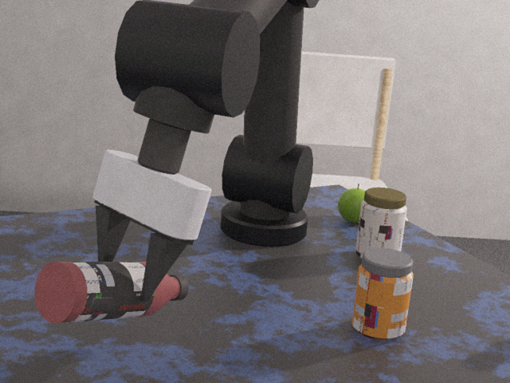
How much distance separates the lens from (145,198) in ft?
2.791

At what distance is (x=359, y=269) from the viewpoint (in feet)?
3.338

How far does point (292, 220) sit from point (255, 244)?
74mm

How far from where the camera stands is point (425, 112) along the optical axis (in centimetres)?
337.0

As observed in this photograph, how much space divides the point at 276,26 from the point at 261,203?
0.920 feet

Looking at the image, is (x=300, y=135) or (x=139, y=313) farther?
(x=300, y=135)

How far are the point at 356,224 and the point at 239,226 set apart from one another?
0.239 m

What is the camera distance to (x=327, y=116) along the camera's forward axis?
258.5cm

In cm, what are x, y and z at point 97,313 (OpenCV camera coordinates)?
(-16.0, 12.4, 83.4)

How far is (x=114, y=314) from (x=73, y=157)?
2590 mm

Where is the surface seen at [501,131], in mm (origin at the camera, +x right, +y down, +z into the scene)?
(1025, -250, 3410)

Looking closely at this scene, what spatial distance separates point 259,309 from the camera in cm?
107.3

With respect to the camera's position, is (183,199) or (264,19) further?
(264,19)

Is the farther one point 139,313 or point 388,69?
point 388,69

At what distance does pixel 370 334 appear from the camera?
1011mm

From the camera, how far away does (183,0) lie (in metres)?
3.188

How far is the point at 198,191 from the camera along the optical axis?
829 mm
